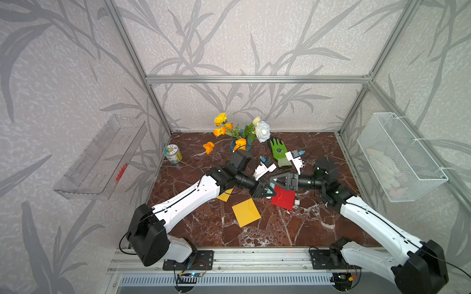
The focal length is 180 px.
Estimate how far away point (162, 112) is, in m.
1.114
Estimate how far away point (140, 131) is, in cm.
74.3
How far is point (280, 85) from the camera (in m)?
1.016
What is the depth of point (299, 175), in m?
0.647
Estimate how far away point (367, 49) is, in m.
0.868
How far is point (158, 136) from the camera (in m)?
1.155
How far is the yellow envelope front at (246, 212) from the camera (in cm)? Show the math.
True size ≈ 10.7 cm
Opposite edges: (242, 202), (251, 222)
Size in the image = √((251 − 242)² + (222 − 202)²) = 22 px
Depth = focal length × true size ÷ size in the image = 180 × 10.7 ÷ 22 = 87.5 cm
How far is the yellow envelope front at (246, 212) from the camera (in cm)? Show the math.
True size ≈ 11.2 cm
Opposite edges: (236, 217), (257, 208)
Size in the image = √((257 − 236)² + (217 − 208)²) = 23 px
Depth = focal length × true size ÷ size in the image = 180 × 11.2 ÷ 23 = 87.7 cm
